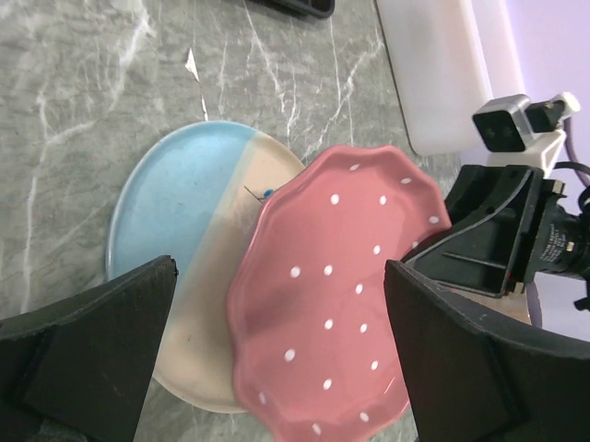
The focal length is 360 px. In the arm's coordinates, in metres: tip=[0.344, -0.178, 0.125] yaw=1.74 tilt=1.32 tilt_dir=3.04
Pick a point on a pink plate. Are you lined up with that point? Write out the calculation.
Pink plate: at (318, 370)
Spot straight below the gripper: (155, 290)
Error right in the picture: about 0.083 m
Error up in the picture: about -0.047 m
Picture right, in the arm's axes = (cos(yaw), sin(yaw)) = (cos(1.74), sin(1.74)) = (-0.168, 0.986)
Picture up, in the arm's axes = (-sin(yaw), cos(yaw)) = (-0.986, -0.168)
Move = error right * picture right + error up * picture up = 0.083 * (-0.168, 0.986) + (-0.047) * (-0.986, -0.168) = (0.032, 0.090) m
New position = tip + move = (0.344, -0.178) + (0.032, 0.090) = (0.376, -0.088) m
Length of the move = sqrt(0.032^2 + 0.090^2) = 0.096 m
Lined up (within 0.02 m)? 0.096 >= 0.02, so no
